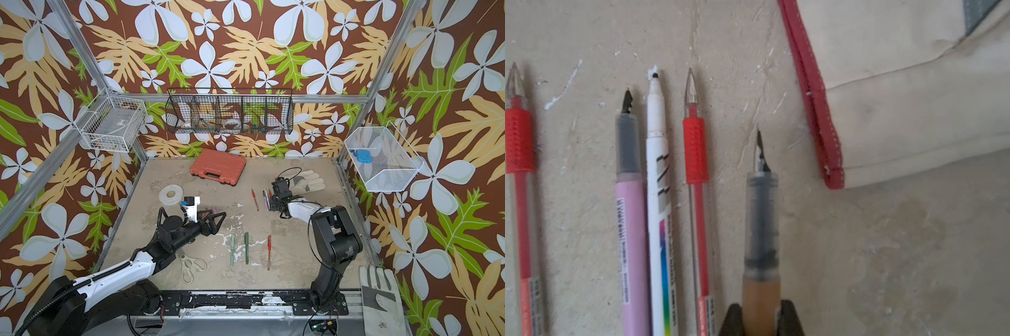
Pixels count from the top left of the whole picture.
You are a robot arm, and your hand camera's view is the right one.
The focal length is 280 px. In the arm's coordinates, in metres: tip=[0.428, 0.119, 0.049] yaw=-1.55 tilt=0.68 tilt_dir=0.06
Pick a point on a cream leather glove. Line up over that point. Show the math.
Cream leather glove: at (915, 68)
Spot straight below the gripper: (751, 320)
Offset right in the picture ≈ 0.077 m
Offset up in the picture ≈ 0.098 m
Picture right, in the arm's axes = (cos(yaw), sin(yaw)) = (cos(-1.55), sin(-1.55)) = (0.021, -1.000)
Picture up, in the arm's axes = (-sin(yaw), cos(yaw)) = (1.000, 0.021)
Move = offset right · picture right + offset up · picture up = 0.077 · (0.021, -1.000) + 0.098 · (1.000, 0.021) = (0.100, -0.075) m
Goal = tip + move = (0.428, 0.119) + (0.100, -0.075) = (0.528, 0.044) m
Distance to move = √(0.100² + (-0.075)²) = 0.125 m
Lined up already (within 0.02 m)? 0.125 ≥ 0.02, so no
